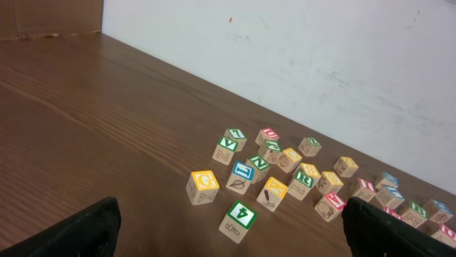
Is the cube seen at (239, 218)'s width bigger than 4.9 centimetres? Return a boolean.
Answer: False
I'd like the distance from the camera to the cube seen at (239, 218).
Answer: 10.4 inches
